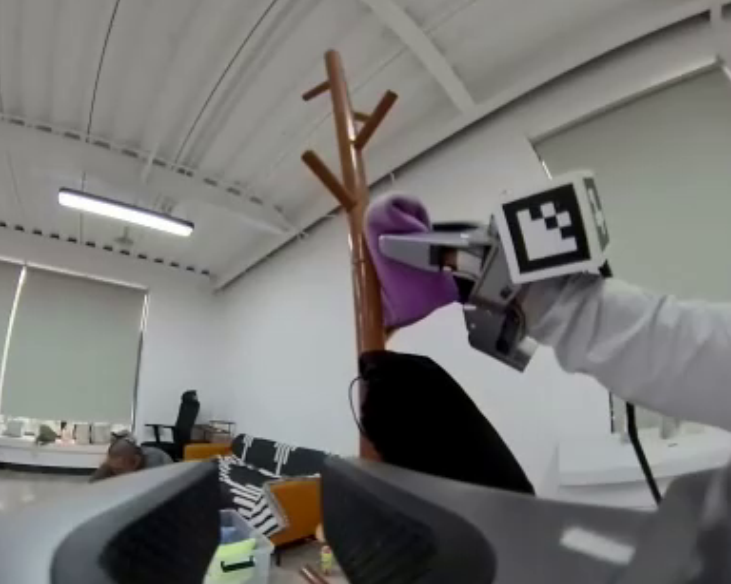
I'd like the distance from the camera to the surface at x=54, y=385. 1.90 m
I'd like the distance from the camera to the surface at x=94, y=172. 1.43 m
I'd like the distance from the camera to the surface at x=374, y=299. 0.33 m
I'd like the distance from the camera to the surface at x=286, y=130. 1.89 m
